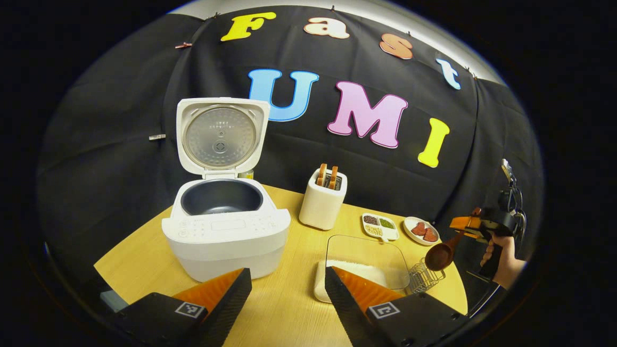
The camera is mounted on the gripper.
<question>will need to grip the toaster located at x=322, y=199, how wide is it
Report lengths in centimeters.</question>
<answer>12.4 cm</answer>
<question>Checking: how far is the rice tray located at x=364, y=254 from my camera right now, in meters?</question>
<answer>0.469 m</answer>
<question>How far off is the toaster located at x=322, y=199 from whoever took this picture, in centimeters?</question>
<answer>50.8 cm</answer>
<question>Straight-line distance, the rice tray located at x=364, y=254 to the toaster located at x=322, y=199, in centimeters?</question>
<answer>24.6 cm</answer>
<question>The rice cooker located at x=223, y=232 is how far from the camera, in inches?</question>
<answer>9.3 in</answer>
